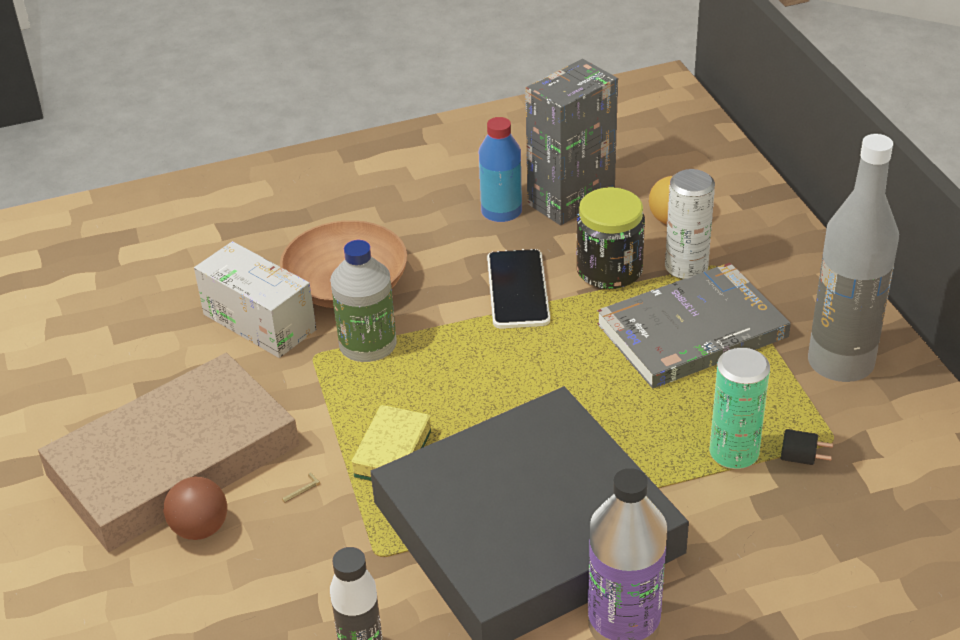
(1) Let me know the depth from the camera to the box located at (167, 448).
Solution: 1.60 m
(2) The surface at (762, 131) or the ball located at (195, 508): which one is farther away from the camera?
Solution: the surface at (762, 131)
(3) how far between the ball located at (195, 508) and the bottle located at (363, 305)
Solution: 0.31 m
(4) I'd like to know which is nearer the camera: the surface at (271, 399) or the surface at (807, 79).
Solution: the surface at (271, 399)
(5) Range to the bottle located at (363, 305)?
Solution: 1.69 m
